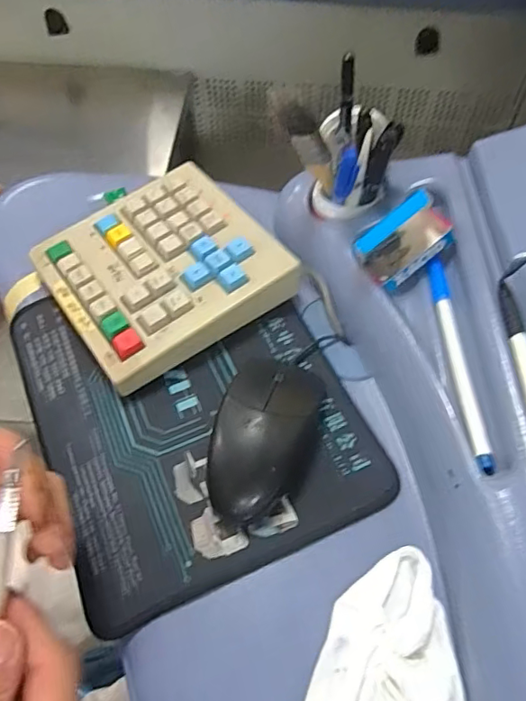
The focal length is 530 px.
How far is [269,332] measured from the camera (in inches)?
15.55

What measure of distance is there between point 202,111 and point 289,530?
75.7 cm

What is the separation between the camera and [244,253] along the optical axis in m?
0.394

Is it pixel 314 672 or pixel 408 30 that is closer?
pixel 314 672

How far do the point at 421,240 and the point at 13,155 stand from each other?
2.007 ft

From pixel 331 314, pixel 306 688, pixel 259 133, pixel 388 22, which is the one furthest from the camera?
pixel 259 133

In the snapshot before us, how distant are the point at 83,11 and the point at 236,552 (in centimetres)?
78.4

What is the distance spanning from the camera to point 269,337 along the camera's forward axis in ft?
1.287

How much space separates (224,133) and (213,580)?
0.780m

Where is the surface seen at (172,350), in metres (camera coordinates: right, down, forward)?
(-0.063, 0.000, 0.366)

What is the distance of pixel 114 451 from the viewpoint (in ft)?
1.137

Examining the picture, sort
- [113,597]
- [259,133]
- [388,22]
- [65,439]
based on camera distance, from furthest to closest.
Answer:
[259,133]
[388,22]
[65,439]
[113,597]

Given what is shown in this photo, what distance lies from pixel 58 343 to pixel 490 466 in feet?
1.002

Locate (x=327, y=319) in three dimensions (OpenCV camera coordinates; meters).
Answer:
(0.050, -0.024, 0.413)

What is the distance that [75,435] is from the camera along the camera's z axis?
1.170 feet

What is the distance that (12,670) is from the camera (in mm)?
220

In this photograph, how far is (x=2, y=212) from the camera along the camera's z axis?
1.727 ft

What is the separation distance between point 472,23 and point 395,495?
68.9 centimetres

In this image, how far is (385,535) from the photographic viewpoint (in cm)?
31.2

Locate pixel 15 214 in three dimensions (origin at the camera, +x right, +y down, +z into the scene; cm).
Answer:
(-24.6, -13.5, 52.8)

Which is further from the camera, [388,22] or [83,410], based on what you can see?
[388,22]

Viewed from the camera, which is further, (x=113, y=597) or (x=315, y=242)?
(x=315, y=242)

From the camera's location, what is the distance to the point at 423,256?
359 millimetres
